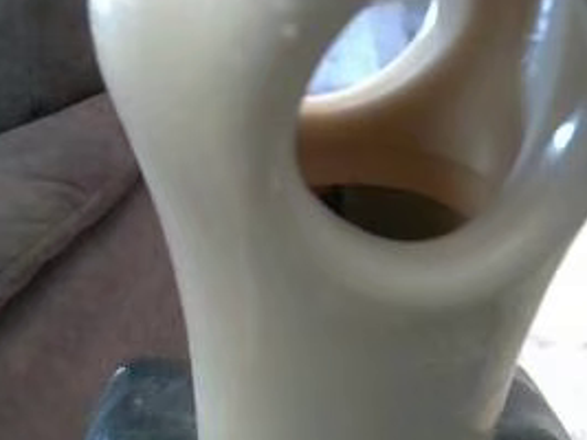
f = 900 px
Weighing the spot at (203, 128) against the spot at (36, 300) for camera distance, the nearer is the spot at (203, 128).
The 3D distance between the cream handle at (350, 364) and the spot at (425, 126) comes to 0.8 in.
Of the cream handle at (350, 364) and the spot at (62, 49), nearest the camera position is the cream handle at (350, 364).
In the comparison between the spot at (29, 295) and the spot at (366, 141), the closer to the camera is the spot at (366, 141).
The Euclidean distance from the spot at (36, 300) to the spot at (29, 295) measures 0.3 in.
Seen from the camera, the spot at (425, 126) lies at a depth of 2.6 in.
The picture puts the spot at (196, 100) at a depth of 2.3 in.
